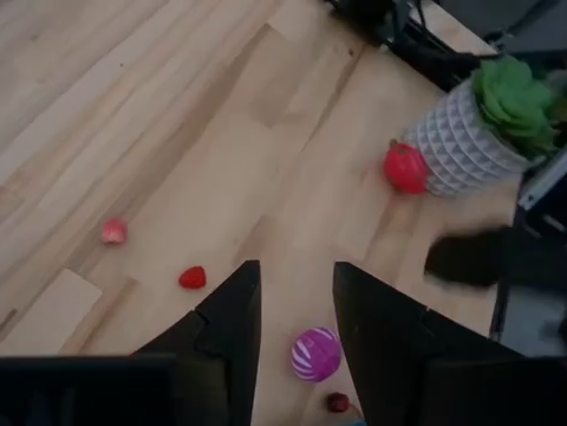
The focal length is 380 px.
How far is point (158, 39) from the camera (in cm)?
47.9
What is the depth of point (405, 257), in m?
0.496
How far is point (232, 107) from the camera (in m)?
0.482
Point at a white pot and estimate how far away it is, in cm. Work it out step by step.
Location: (470, 161)
Opposite edges: (430, 110), (485, 184)
Span in pixels = √((485 − 430)² + (184 − 110)²) = 92 px
Physical span ≈ 11.9 cm
Distance = focal length × physical span / span in pixels = 380 × 11.9 / 92 = 49.2 cm
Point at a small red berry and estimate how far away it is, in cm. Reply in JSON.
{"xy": [193, 279], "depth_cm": 38.1}
